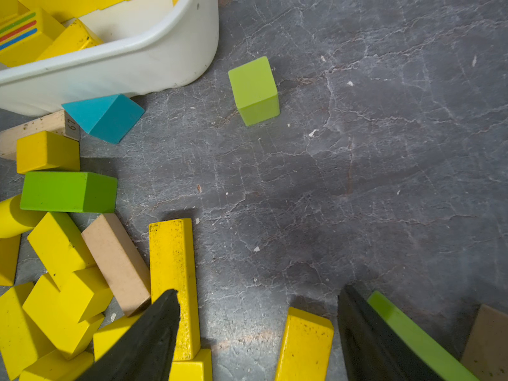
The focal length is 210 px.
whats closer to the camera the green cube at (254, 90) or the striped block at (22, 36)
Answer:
The green cube is nearer the lens.
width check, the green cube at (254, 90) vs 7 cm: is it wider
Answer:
No
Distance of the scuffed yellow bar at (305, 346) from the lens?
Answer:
That's 13.7 cm.
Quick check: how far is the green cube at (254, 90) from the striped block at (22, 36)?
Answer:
Straight line: 23.0 cm.
